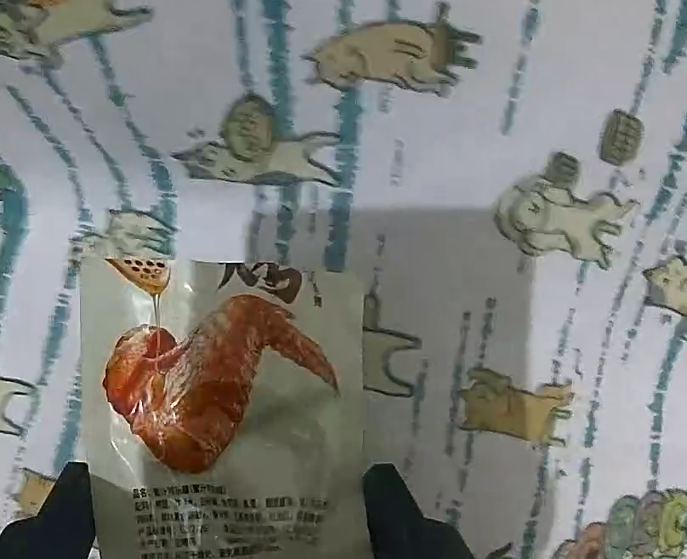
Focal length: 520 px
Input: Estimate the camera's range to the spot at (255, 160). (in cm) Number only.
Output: 15.7
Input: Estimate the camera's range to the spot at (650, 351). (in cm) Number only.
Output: 16.8
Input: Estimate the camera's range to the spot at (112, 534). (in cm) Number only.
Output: 9.0
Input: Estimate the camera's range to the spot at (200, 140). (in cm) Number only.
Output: 14.4
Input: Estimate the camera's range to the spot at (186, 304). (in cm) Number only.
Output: 10.9
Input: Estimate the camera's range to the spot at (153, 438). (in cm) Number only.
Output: 9.7
